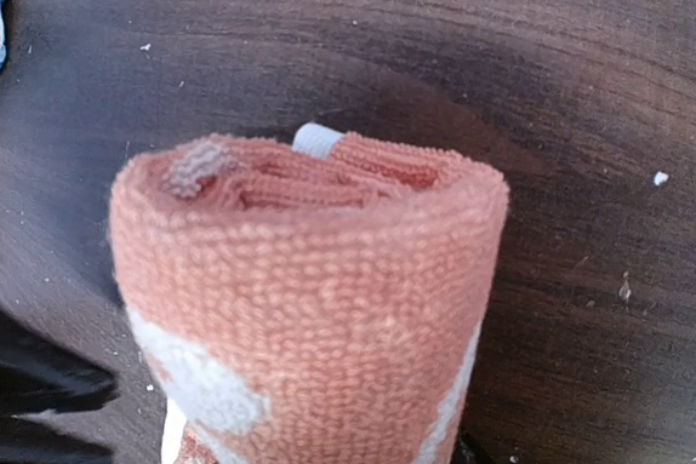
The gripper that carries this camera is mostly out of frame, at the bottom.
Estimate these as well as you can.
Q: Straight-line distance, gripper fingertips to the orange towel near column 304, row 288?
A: Roughly 2.8 in.
